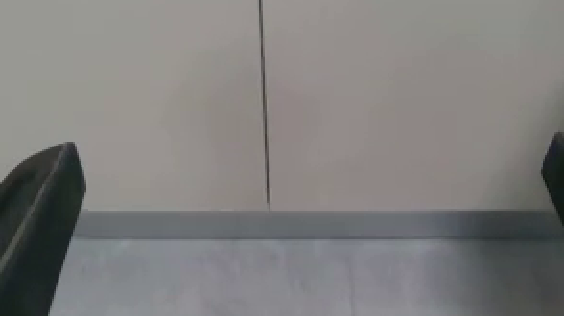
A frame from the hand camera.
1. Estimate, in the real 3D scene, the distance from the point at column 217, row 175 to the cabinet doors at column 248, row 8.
0.268 m.
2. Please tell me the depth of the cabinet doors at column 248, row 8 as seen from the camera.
0.754 m.
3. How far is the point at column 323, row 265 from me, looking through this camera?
1.016 m.
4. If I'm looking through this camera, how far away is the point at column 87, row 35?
0.770 m.
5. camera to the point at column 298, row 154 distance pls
0.896 m.
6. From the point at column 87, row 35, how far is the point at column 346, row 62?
0.324 m.
